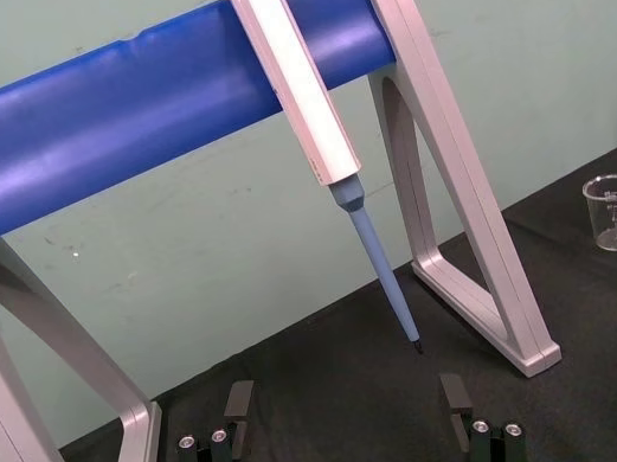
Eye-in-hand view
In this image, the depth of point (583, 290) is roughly 30.5 cm.
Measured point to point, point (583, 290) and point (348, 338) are 17.3 cm apart.
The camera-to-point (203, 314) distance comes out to 70.9 cm.
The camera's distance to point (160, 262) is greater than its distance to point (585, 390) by 42.6 cm.
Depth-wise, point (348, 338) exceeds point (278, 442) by 6.5 cm.
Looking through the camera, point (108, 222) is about 63.9 cm away.
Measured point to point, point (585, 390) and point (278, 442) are 18.8 cm apart.
